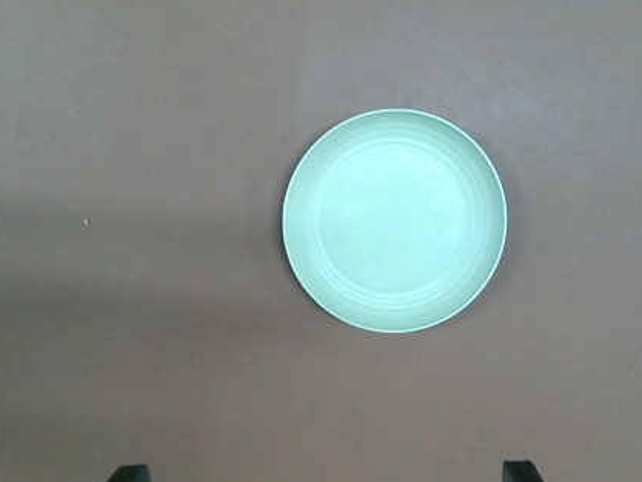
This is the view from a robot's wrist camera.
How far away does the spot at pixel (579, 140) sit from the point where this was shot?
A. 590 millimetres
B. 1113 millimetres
A
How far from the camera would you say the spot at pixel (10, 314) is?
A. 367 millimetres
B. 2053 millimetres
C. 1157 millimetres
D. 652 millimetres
D
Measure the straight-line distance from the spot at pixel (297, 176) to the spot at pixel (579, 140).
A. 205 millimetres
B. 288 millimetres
B
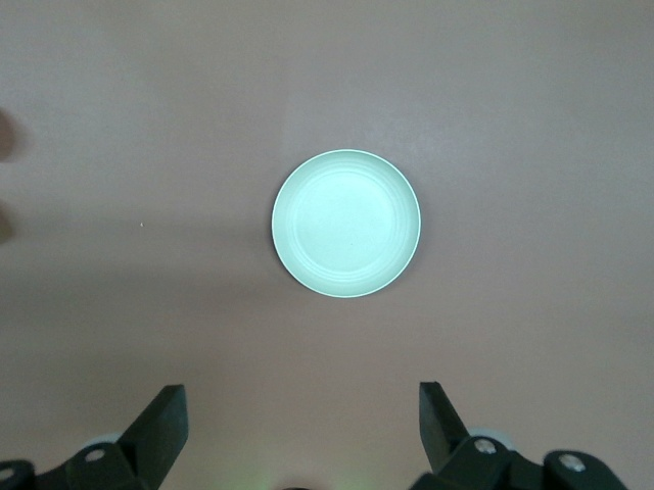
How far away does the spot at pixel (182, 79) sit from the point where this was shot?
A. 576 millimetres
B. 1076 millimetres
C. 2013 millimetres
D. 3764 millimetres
A
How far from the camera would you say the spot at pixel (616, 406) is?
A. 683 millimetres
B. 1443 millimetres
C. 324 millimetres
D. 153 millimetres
A
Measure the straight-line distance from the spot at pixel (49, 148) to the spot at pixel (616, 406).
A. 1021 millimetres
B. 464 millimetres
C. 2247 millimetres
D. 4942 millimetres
A
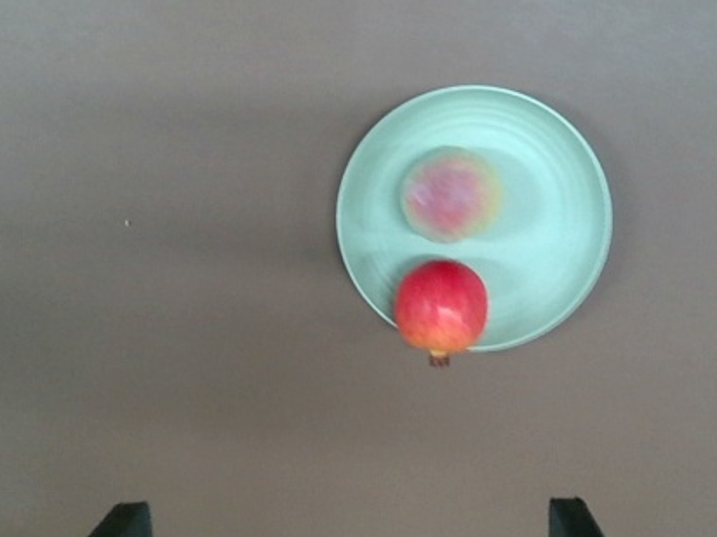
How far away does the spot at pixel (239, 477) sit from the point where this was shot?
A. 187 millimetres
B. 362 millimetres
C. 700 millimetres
C
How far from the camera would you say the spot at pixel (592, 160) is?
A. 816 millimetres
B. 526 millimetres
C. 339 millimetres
B
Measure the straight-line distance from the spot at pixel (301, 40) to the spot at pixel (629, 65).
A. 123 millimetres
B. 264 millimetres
B
